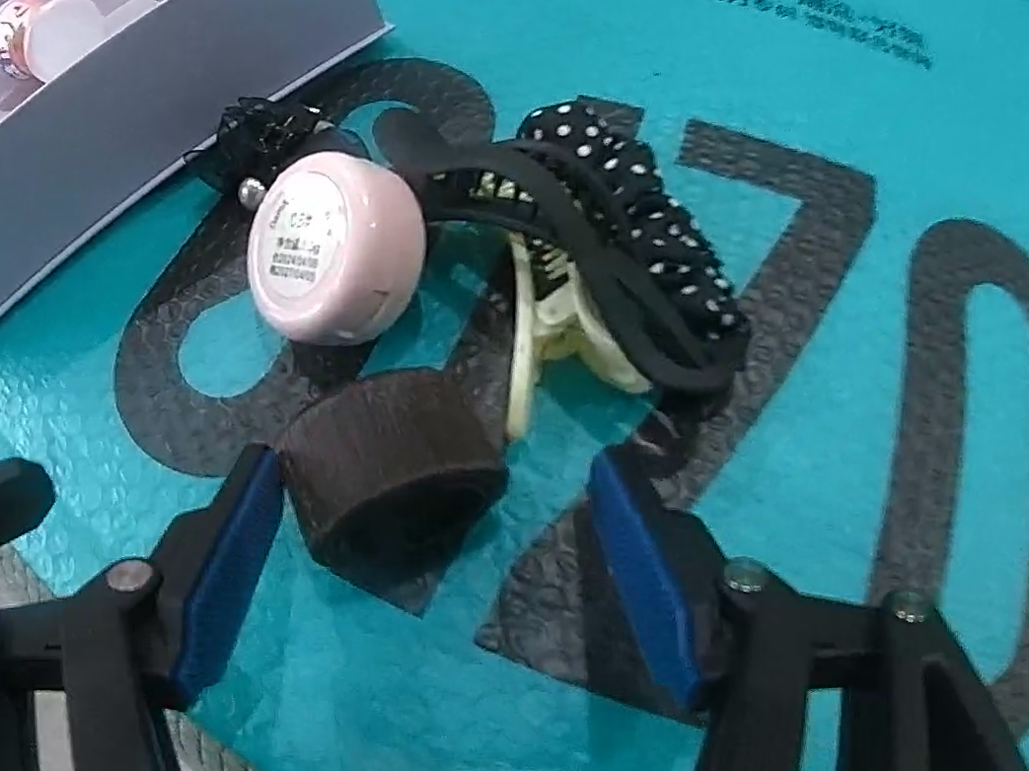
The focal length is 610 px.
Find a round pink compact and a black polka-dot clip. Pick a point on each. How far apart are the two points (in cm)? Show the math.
Round pink compact: pixel (337, 245), depth ≈ 14.1 cm
Black polka-dot clip: pixel (638, 216), depth ≈ 14.5 cm
Offset in the image plane ≈ 7.4 cm
Depth offset = 14.5 − 14.1 = 0.4 cm
Distance = √(offset in the image plane² + depth offset²) = √(7.4² + 0.4²) = 7.4 cm
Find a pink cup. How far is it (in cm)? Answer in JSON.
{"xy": [41, 38], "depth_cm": 24.2}
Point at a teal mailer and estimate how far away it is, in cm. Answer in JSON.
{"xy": [885, 9], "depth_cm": 21.5}
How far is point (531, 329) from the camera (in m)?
0.14
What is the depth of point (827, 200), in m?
0.17
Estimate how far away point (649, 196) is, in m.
0.15
